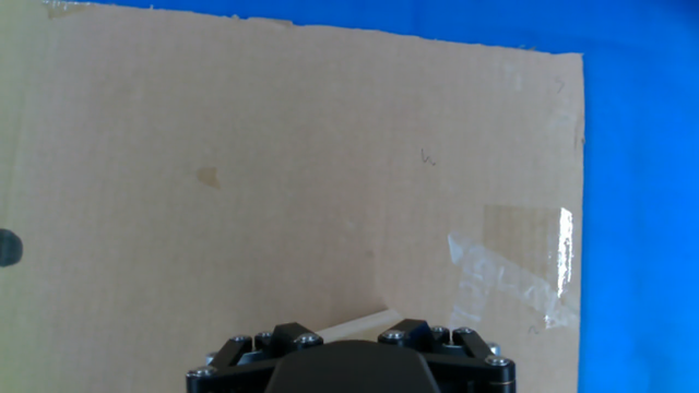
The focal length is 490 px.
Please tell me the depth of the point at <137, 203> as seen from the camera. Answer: The estimated depth of the point at <137, 203> from the camera is 0.30 m.
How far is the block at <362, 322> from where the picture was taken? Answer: From the lens, the block at <362, 322> is about 0.30 m away.
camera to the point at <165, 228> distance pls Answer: The point at <165, 228> lies at roughly 0.30 m from the camera.
